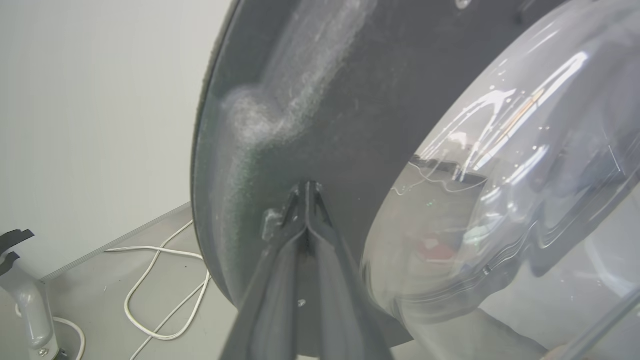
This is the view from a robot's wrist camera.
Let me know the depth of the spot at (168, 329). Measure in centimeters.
I'd say 56.2 cm.
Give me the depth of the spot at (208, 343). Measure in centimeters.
It's about 53.9 cm away.
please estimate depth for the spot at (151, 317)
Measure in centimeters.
Estimated at 58.8 cm.
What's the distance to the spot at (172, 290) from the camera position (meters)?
Estimated at 0.649 m.
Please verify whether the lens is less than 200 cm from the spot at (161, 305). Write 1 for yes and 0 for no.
1
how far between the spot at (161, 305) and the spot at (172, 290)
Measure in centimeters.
About 4.5 cm apart.
